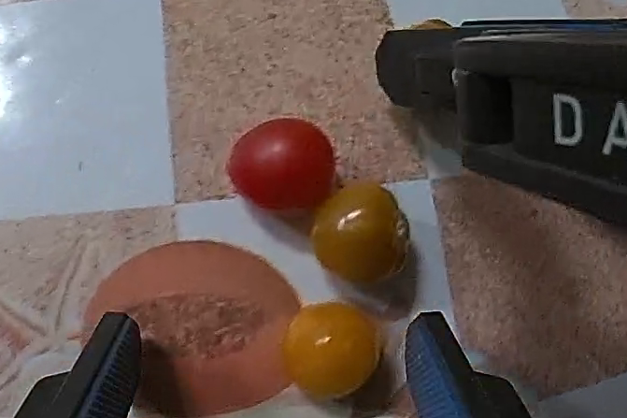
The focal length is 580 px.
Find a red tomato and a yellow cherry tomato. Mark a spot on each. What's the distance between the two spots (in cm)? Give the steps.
Red tomato: at (281, 161), depth ≈ 12.7 cm
Yellow cherry tomato: at (330, 348), depth ≈ 11.7 cm
Offset in the image plane ≈ 4.1 cm
Depth offset = 12.7 - 11.7 = 1.0 cm
Distance = sqrt(offset in the image plane^2 + depth offset^2) = sqrt(4.1^2 + 1.0^2) = 4.2 cm
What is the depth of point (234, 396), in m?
0.126
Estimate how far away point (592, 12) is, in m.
0.175
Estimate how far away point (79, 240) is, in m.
0.133
